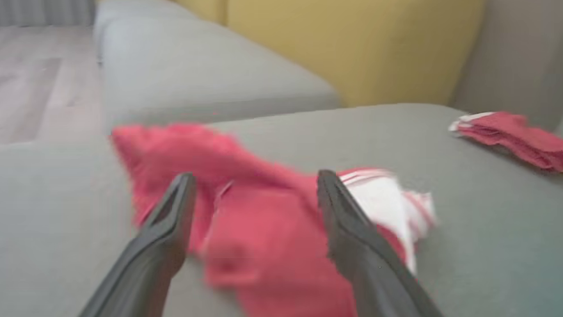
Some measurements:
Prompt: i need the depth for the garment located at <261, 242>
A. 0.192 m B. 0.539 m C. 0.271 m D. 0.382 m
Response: A. 0.192 m

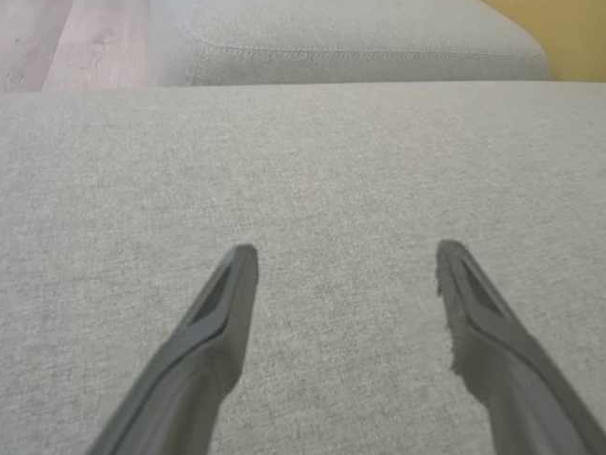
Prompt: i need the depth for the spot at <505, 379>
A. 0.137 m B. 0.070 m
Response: B. 0.070 m

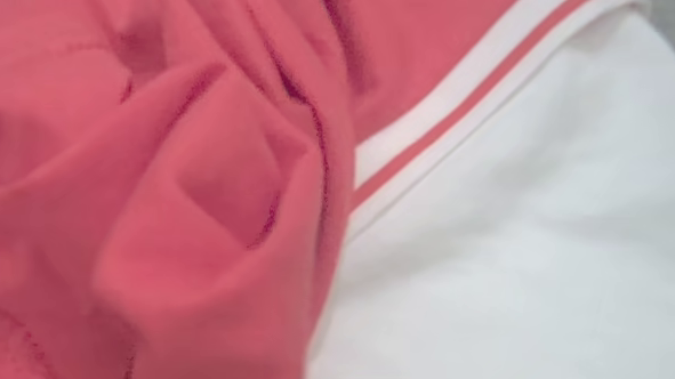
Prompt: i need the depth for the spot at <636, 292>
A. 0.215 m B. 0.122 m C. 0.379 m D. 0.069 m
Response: B. 0.122 m

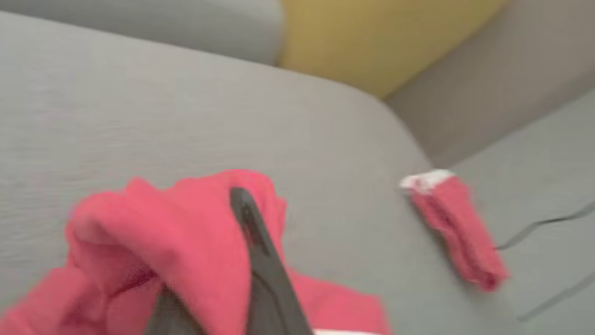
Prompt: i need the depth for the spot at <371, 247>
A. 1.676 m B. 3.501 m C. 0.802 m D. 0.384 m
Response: D. 0.384 m

